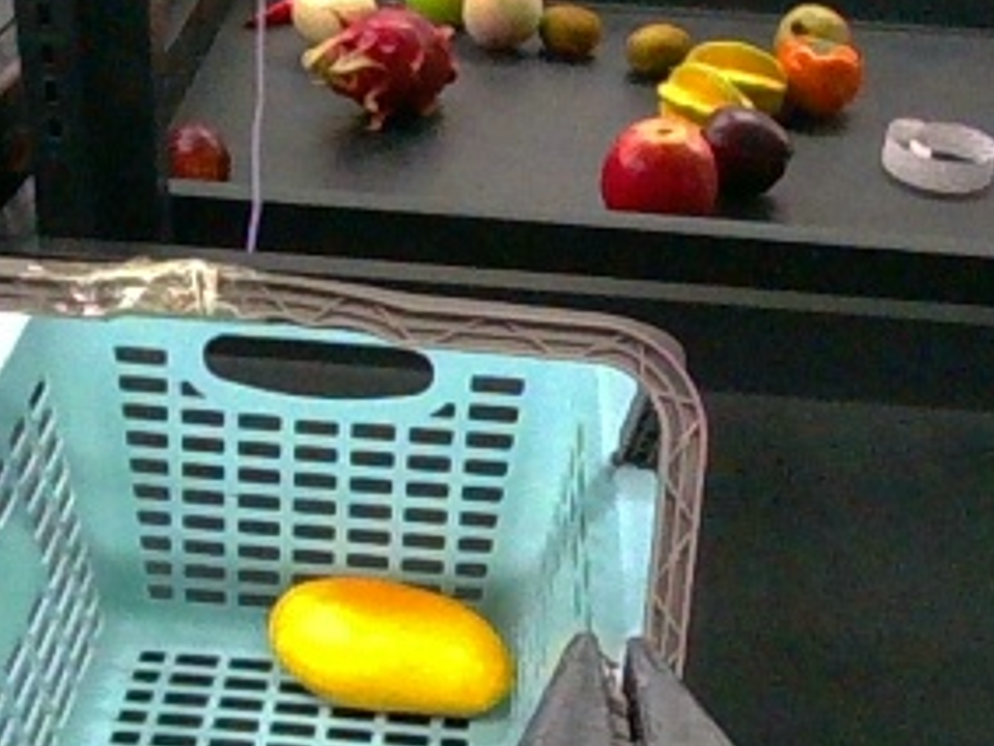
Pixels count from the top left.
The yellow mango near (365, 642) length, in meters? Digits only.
0.118
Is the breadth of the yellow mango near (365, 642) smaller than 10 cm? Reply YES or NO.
YES
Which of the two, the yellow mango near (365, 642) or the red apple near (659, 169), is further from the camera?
red apple
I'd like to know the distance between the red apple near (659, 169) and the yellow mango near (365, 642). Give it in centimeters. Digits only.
60.4
